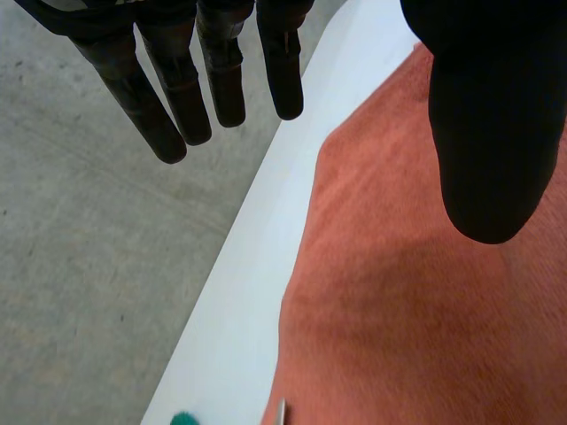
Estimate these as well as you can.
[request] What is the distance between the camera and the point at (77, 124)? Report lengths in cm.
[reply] 60.6 centimeters
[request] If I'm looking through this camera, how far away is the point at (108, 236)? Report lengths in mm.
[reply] 611 millimeters
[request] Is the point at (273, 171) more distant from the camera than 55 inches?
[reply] no
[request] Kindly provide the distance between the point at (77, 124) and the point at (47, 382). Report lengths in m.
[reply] 0.427 meters
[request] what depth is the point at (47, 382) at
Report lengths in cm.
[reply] 53.7 centimeters
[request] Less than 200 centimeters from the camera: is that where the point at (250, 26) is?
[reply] yes
